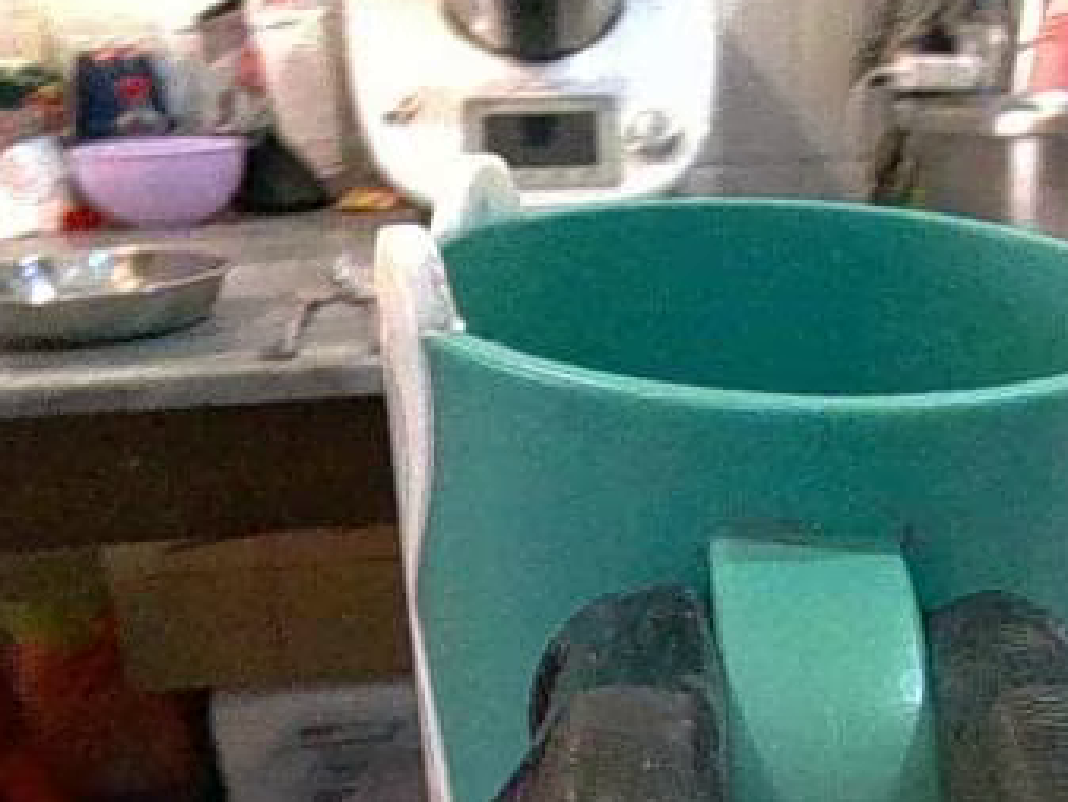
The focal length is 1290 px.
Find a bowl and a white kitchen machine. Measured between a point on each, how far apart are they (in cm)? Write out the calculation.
Bowl: at (147, 182), depth: about 103.0 cm
White kitchen machine: at (534, 20), depth: about 99.6 cm
Offset across the image: about 33.5 cm
Depth offset = 103.0 - 99.6 = 3.4 cm
Straight-line distance = sqrt(offset across the image^2 + depth offset^2) = sqrt(33.5^2 + 3.4^2) = 33.7 cm
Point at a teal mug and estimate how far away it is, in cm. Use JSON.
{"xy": [822, 416], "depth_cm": 9.3}
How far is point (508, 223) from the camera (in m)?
0.152
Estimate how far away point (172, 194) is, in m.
1.039
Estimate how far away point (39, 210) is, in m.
1.087
